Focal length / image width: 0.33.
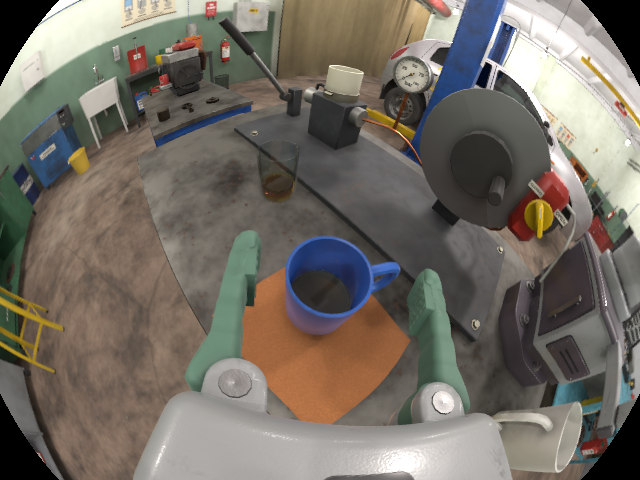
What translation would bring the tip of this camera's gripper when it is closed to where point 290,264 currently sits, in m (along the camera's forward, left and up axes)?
(0.058, 0.039, -0.003)

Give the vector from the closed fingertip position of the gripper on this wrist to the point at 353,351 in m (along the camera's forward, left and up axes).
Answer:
(0.106, -0.029, -0.120)

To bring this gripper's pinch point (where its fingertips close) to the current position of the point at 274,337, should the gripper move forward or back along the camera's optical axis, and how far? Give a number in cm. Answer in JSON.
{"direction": "forward", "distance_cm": 10.3}

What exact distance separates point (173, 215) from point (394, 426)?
1.321 feet

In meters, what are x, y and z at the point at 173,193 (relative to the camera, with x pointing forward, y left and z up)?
(0.342, 0.285, 0.091)

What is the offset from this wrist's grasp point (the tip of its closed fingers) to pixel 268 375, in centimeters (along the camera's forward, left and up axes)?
(7.5, 7.2, -13.8)

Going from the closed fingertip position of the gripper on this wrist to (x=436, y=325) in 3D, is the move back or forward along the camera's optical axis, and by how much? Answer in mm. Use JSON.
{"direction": "back", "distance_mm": 47}

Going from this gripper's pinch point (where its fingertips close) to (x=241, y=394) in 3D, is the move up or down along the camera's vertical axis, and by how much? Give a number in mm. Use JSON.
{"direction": "down", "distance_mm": 21}

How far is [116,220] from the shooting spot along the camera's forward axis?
3.737 ft

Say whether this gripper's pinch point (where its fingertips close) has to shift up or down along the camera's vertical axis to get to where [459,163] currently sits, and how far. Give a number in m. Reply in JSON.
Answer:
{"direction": "up", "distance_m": 0.132}

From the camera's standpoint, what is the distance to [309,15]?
248.3 centimetres

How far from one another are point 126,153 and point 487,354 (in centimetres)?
311.9

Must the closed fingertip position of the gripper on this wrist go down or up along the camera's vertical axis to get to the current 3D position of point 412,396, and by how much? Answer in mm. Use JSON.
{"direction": "down", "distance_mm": 38}

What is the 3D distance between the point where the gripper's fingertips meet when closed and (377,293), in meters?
0.181

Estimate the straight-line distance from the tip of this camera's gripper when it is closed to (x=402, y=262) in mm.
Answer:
209

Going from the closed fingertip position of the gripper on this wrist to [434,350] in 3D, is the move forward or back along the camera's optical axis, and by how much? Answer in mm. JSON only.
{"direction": "back", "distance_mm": 61}

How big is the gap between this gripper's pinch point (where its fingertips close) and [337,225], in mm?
221

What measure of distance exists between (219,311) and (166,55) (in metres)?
1.952

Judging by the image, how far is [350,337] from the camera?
0.820 feet

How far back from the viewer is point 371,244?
333mm
